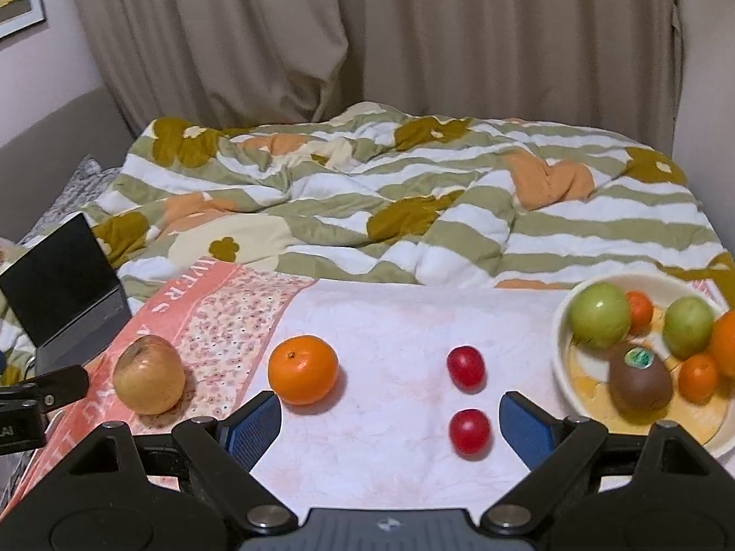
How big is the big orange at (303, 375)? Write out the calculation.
Physical size ~ 5.6 cm
Opposite edges: (303, 335), (303, 405)
Size in the image = 405 - 335 = 70 px
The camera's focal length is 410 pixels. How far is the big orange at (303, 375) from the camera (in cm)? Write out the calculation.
Distance = focal length * physical size / size in the image = 410 * 5.6 / 70 = 32.8 cm
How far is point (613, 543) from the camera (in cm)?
4.5
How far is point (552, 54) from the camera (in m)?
1.106
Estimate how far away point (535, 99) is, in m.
1.240
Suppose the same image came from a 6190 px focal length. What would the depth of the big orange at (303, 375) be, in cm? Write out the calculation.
Distance = focal length * physical size / size in the image = 6190 * 5.6 / 70 = 495.2 cm
